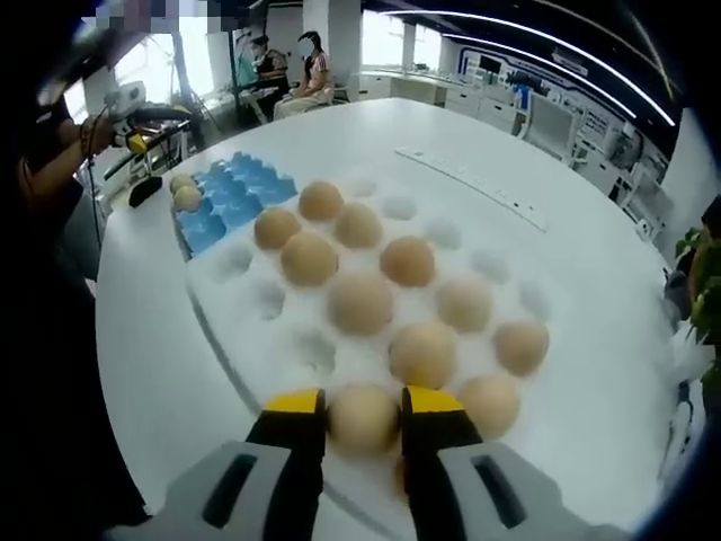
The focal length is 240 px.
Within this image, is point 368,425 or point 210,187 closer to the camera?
point 368,425

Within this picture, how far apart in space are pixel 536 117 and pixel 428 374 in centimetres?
198.8

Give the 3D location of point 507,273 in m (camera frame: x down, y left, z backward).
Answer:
(-0.004, -0.126, -0.181)

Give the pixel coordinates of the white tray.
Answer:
(496, 267)

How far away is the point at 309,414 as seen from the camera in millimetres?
80

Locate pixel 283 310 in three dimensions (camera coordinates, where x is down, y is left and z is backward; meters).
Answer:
(0.022, 0.055, -0.155)

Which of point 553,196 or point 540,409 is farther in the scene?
point 553,196

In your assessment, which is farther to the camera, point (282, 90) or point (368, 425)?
point (282, 90)

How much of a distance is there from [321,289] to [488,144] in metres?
0.597

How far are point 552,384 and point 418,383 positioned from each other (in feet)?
0.385

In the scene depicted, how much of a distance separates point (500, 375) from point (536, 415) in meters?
0.051

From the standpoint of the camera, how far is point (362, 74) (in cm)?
234.3

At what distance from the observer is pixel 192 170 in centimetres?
38.5

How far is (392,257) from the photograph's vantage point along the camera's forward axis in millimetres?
174

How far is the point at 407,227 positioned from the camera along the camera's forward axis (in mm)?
207

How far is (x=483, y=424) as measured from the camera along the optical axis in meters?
0.099

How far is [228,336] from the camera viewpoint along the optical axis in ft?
0.465

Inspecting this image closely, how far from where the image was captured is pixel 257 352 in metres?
0.136
